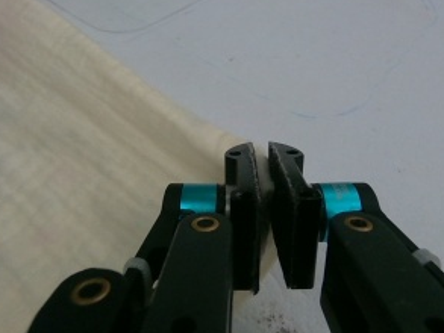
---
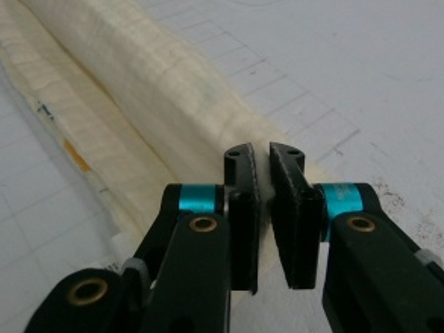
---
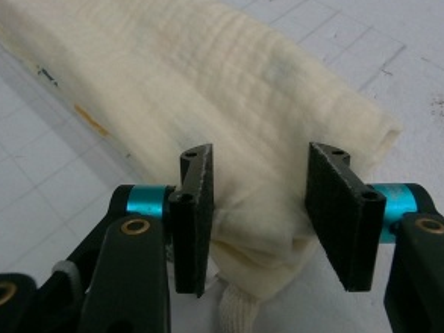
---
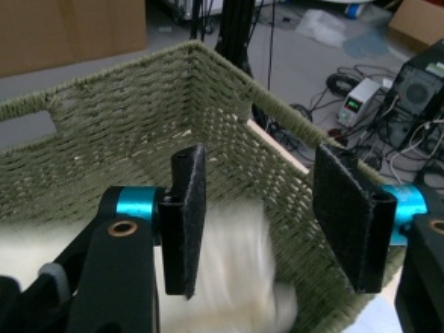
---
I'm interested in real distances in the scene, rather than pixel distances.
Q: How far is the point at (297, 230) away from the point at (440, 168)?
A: About 134.9 centimetres.
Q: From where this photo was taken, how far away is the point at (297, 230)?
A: About 30.7 centimetres.
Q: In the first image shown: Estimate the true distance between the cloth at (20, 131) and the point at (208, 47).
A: About 11.1 centimetres.
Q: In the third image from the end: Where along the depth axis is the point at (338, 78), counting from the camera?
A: About 21.5 centimetres.
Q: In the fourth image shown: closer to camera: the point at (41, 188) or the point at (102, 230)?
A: The point at (102, 230).
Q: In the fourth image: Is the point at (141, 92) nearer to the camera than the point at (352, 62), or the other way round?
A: The point at (141, 92).
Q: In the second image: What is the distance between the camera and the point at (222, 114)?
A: About 11.5 centimetres.
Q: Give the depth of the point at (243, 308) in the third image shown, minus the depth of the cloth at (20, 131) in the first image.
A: -6.0 centimetres.
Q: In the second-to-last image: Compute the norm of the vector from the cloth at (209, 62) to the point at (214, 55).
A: About 0.4 centimetres.
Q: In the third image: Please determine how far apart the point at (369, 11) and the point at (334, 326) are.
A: About 16.0 centimetres.
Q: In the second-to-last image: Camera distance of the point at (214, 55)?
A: About 13.9 centimetres.
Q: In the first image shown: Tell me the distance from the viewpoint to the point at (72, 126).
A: About 16.0 centimetres.
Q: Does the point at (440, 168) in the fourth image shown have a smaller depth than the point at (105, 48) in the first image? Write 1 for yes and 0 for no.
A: 0
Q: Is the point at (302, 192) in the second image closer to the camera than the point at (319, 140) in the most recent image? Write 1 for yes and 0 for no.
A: 1
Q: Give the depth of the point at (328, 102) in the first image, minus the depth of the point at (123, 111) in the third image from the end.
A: 2.4 centimetres.
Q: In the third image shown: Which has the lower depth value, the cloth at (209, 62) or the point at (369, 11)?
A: The cloth at (209, 62).
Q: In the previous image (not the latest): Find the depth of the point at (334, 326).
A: About 9.5 centimetres.
